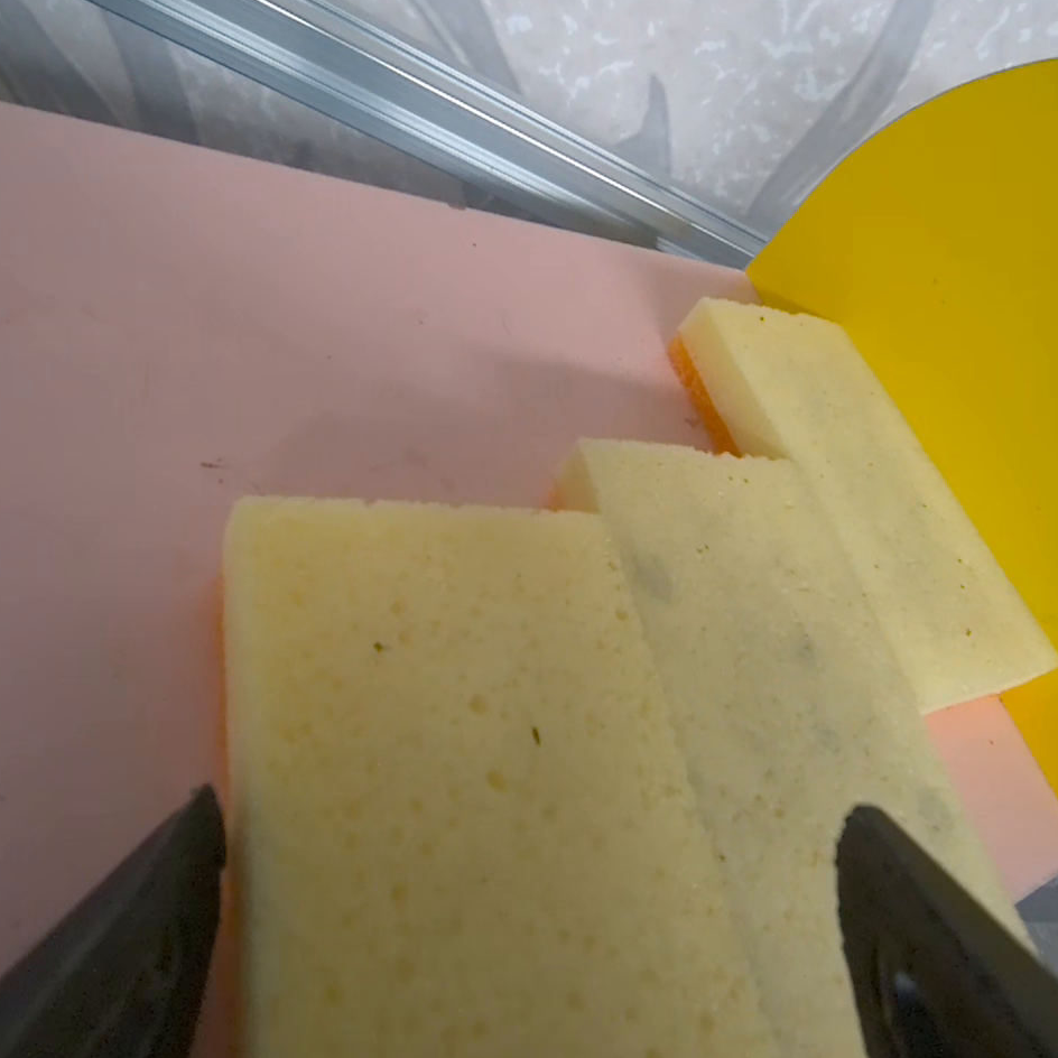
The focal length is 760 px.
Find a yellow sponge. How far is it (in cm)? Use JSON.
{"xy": [489, 936], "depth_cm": 9.3}
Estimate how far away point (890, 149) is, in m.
0.249
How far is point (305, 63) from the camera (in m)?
0.295
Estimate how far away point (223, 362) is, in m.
0.153
